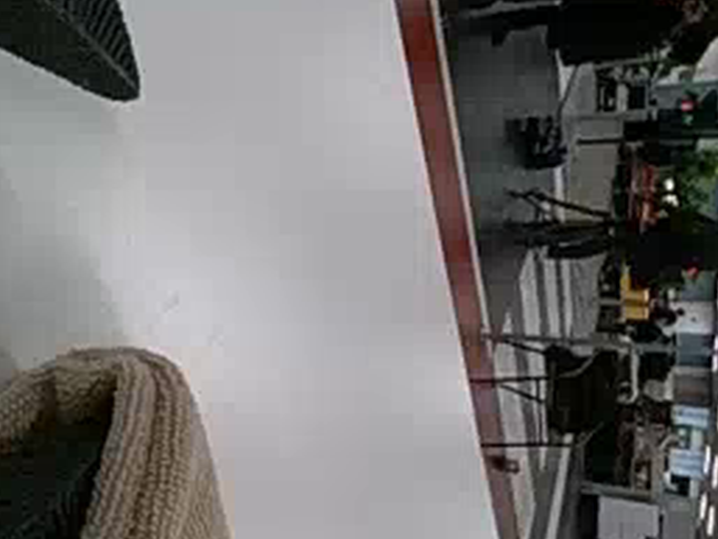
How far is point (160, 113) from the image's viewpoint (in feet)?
0.771

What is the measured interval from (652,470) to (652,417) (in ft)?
2.000

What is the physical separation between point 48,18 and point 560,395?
343.3 cm

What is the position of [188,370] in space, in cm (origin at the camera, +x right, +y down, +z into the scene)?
(-7.0, 4.1, 25.3)

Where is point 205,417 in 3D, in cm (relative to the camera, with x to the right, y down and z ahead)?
(-6.6, 6.3, 26.3)

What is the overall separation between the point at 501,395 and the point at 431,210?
3588 millimetres

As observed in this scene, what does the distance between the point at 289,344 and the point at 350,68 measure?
176 mm

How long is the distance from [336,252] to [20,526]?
0.825 feet

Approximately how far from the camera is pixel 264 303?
0.299 metres

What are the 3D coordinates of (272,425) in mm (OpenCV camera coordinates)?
(-43, 79, 309)

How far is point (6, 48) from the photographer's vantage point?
15.2 cm

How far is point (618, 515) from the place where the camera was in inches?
273.11

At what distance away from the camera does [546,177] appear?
4.957 metres

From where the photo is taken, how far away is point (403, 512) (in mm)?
467

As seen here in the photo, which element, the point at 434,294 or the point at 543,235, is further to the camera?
the point at 543,235

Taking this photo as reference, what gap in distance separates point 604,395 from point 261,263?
342.0 centimetres

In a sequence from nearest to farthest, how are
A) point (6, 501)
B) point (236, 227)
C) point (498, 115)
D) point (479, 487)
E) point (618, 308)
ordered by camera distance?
point (6, 501) < point (236, 227) < point (479, 487) < point (498, 115) < point (618, 308)

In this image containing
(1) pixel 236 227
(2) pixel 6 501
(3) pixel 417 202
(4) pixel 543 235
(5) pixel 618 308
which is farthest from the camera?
(5) pixel 618 308

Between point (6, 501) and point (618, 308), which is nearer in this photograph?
point (6, 501)

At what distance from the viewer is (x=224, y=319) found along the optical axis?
0.274m

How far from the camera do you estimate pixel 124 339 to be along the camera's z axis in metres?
0.223

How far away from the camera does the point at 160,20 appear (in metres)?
0.233

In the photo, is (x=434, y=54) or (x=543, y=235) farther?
(x=543, y=235)
